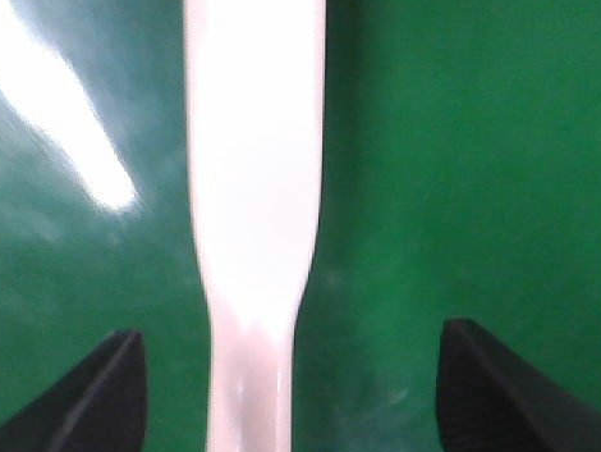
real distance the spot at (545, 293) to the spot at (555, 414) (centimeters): 16.4
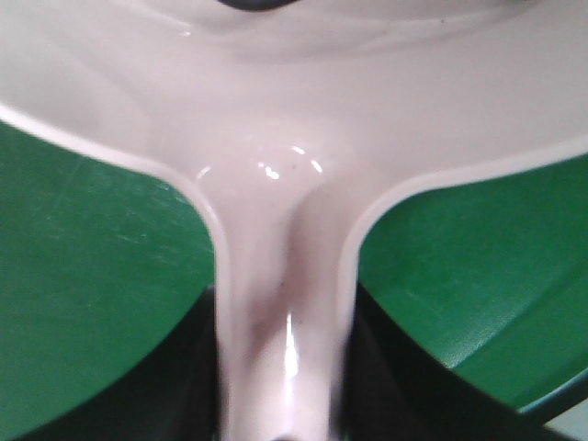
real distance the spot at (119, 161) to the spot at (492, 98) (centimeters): 10.2
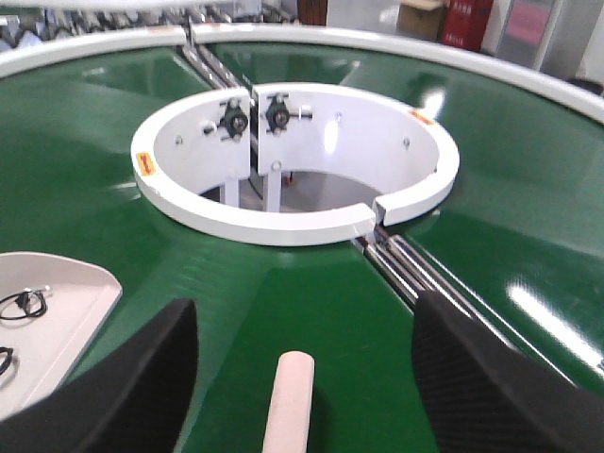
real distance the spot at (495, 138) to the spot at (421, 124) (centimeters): 19.8
